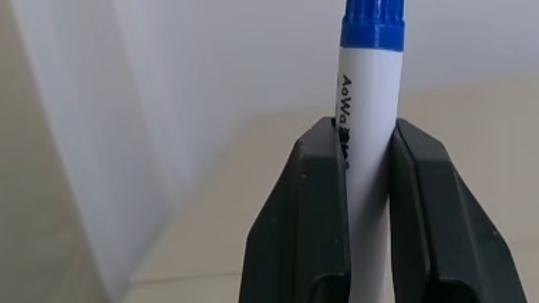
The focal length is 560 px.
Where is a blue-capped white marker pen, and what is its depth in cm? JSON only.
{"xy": [373, 22], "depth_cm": 12.4}
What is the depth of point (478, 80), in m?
0.986
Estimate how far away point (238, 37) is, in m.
1.028
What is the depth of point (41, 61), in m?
0.969
